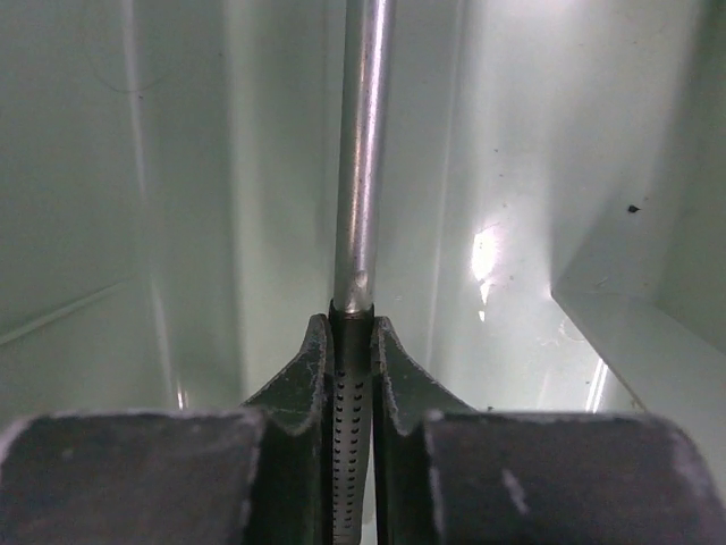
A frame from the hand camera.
1. Estimate the distance that separates the spot at (437, 341) and the spot at (175, 301). Use inches. Leave out the unit.
4.2
2. From where this photo was taken, how far away is the spot at (665, 153) (inches)? Leave out the unit.
5.7
3. From this vantage point, how far off is the spot at (459, 252) (inches)? Leave out the unit.
6.5
4. Work out how far the spot at (185, 80) is from the camera's viewpoint. Use inches. Leave out the unit.
6.1
5. The spot at (526, 237) is how far from the camera (inches)? Leave out the unit.
6.3
6. Report the depth value at the spot at (437, 341). Use inches. Leave out the unit.
7.0
7. Depth to the spot at (175, 301), please. Use inches. Leave out the unit.
7.1
